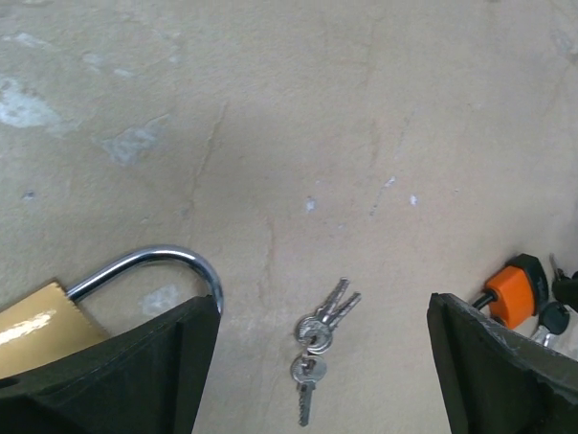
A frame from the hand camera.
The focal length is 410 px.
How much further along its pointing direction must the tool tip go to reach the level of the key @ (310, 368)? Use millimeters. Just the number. 17
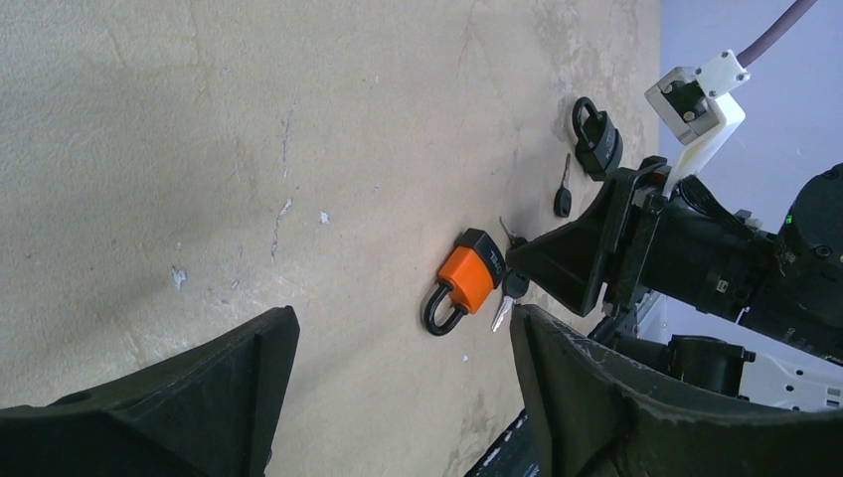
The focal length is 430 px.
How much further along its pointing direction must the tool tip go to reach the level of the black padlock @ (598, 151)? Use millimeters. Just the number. 266
